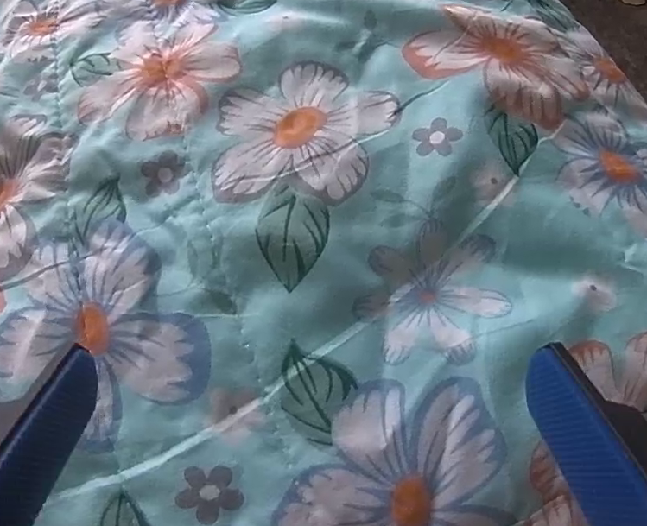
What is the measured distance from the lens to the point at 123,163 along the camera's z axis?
189mm

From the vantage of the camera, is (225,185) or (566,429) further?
(225,185)

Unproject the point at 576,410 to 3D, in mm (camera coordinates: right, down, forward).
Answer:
(48, 29, 90)

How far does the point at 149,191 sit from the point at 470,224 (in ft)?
0.379

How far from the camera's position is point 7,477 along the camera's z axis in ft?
0.226

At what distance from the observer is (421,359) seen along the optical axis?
6.41 inches

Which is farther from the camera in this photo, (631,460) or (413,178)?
(413,178)

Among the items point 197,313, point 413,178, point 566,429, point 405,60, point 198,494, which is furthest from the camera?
point 405,60

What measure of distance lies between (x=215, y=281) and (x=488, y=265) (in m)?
0.092

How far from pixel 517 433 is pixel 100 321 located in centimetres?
13.7

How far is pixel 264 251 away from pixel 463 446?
0.089 m

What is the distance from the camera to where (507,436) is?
152 mm

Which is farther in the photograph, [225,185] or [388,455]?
[225,185]

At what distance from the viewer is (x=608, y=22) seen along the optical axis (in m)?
0.974

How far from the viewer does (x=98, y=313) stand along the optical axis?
16.3cm

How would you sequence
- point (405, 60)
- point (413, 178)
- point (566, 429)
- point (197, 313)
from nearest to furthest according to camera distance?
point (566, 429), point (197, 313), point (413, 178), point (405, 60)

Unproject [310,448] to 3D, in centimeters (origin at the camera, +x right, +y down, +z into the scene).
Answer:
(-0.4, 5.5, 15.0)

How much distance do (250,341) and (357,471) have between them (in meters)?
0.052

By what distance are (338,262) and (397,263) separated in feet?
0.065

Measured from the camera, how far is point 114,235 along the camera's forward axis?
0.176 metres

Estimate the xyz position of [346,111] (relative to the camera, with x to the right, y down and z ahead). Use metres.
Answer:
(0.009, -0.058, 0.200)

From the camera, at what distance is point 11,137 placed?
0.641 ft

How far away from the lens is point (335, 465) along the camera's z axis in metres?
0.149
